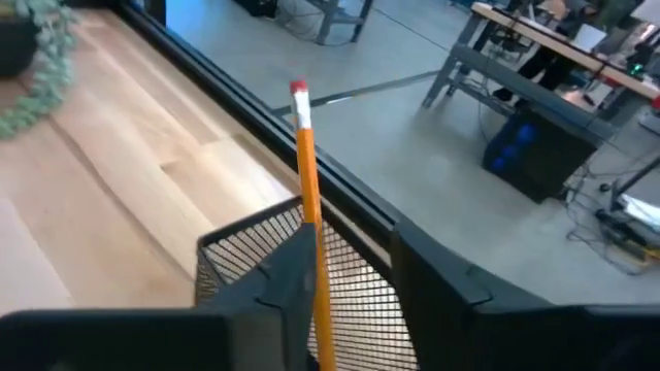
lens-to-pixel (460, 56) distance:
2.45 m
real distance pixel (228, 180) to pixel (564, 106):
2.49 m
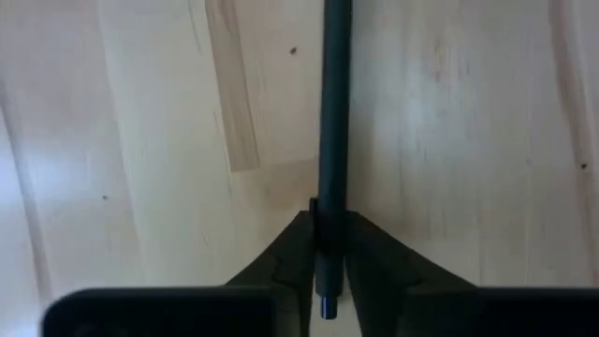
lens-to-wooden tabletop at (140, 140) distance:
0.11 m
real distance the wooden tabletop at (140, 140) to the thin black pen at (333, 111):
0.07 m
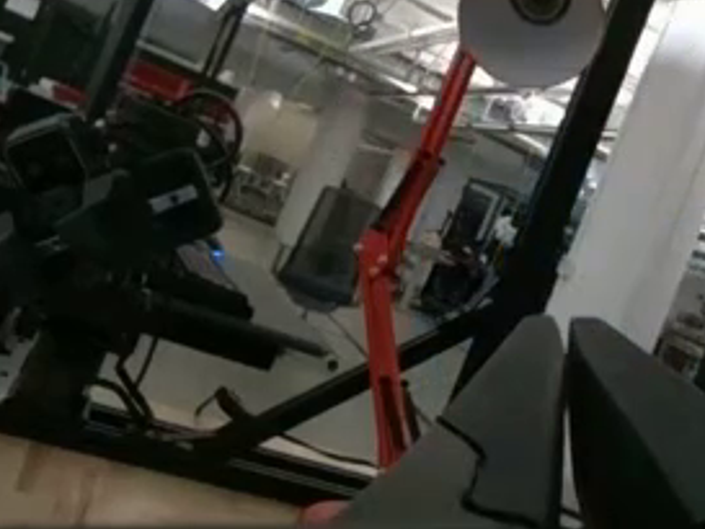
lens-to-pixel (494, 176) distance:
5.08 m
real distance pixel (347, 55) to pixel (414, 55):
0.44 m
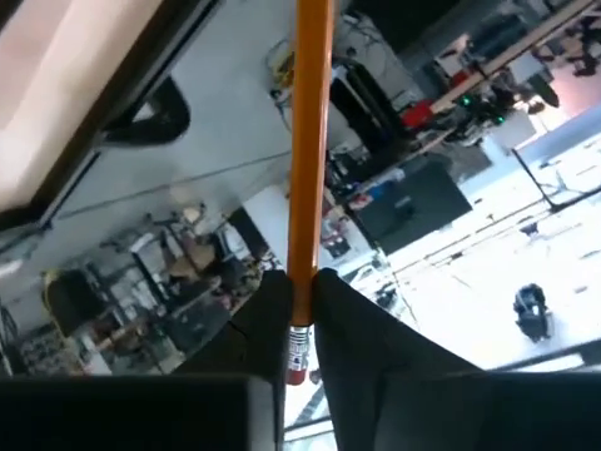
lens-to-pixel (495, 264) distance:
4.08 m
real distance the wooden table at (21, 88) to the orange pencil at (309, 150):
0.21 m
